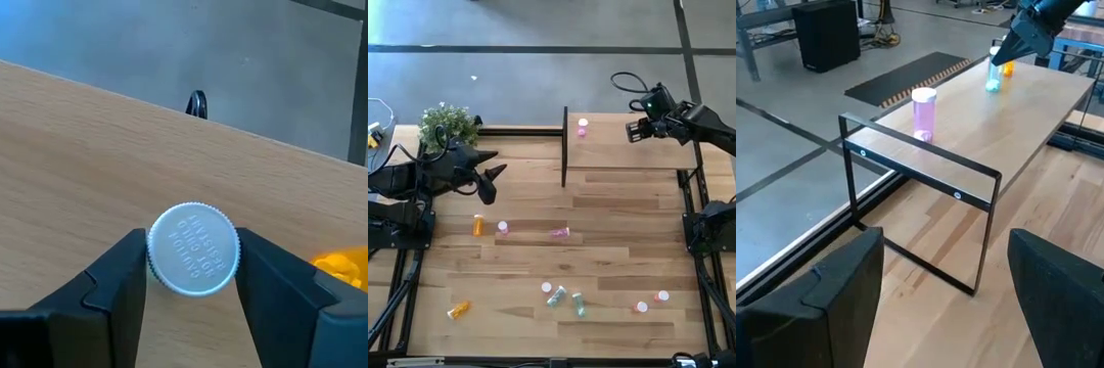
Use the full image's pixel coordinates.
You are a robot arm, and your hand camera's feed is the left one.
Depth to the white-capped bottle at (194, 248), please.
A. 20 mm
B. 92 mm
C. 43 mm
B

Is the white-capped bottle at (194, 248) small enough across to fit a 60 mm opening?
A. Yes
B. No
A

